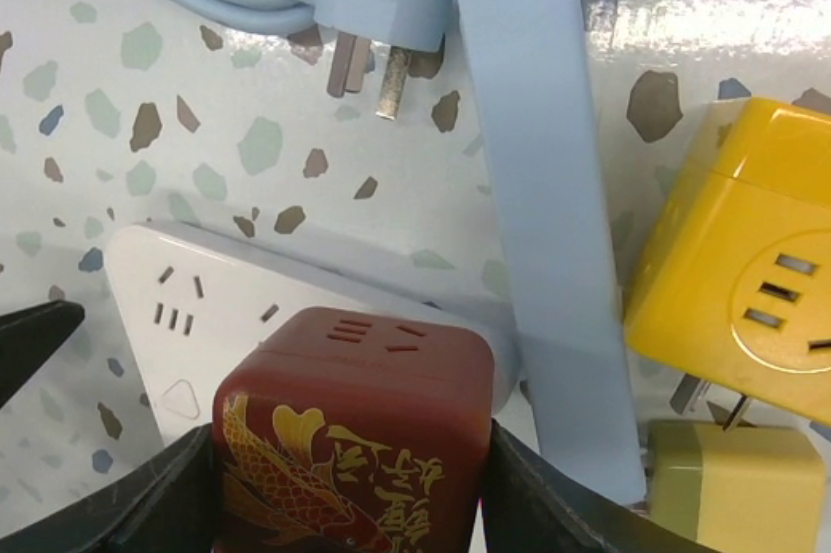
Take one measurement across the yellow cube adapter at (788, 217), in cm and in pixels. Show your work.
Actual size ≈ 5.8 cm
Edge pixels: (732, 388), (823, 116)
Size in the image = √((823 − 732)² + (388 − 116)²) = 287 px
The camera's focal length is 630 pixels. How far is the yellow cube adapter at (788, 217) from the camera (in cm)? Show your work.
Distance = focal length × actual size / size in the image = 630 × 5.8 / 287 = 12.7 cm
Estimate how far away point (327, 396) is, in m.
0.121
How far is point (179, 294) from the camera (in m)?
0.221
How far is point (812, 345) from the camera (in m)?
0.133
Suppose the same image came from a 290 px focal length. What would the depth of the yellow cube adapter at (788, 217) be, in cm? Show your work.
Distance = focal length × actual size / size in the image = 290 × 5.8 / 287 = 5.9 cm
